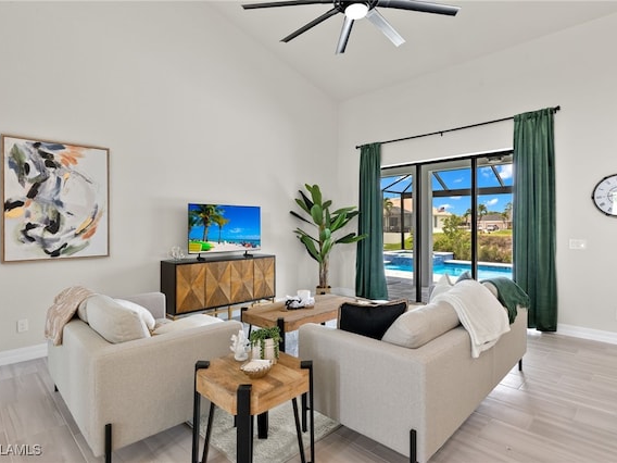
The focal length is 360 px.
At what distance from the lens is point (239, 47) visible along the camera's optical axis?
518 centimetres

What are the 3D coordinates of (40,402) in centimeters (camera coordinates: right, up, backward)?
(-191, -122, -260)

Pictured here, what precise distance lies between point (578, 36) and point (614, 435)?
418 centimetres

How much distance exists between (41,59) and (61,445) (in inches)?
136

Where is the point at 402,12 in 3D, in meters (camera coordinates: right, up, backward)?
(1.11, 2.58, -4.22)

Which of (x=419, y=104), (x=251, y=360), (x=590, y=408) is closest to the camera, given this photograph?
(x=251, y=360)

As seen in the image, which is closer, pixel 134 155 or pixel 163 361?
pixel 163 361

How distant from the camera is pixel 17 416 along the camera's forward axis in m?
2.41

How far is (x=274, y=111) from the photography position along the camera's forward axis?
5.65 meters

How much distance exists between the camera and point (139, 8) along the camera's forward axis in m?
4.20

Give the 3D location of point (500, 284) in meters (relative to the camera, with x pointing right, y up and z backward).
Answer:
(1.48, -0.41, -2.76)

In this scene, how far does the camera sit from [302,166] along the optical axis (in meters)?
6.06

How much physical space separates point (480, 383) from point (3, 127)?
14.5 ft

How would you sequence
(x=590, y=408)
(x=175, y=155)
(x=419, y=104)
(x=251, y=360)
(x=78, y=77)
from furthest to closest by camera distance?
(x=419, y=104)
(x=175, y=155)
(x=78, y=77)
(x=590, y=408)
(x=251, y=360)

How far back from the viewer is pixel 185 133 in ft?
15.1

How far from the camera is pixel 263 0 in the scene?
449 centimetres

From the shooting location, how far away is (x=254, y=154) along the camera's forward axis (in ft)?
17.7

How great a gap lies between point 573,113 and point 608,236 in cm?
145

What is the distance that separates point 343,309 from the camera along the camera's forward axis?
2.14 metres

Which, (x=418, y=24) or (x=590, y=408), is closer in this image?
(x=590, y=408)

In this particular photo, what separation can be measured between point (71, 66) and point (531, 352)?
18.0ft

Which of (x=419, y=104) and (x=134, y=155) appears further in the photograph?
(x=419, y=104)

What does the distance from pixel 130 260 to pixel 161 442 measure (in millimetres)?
2546
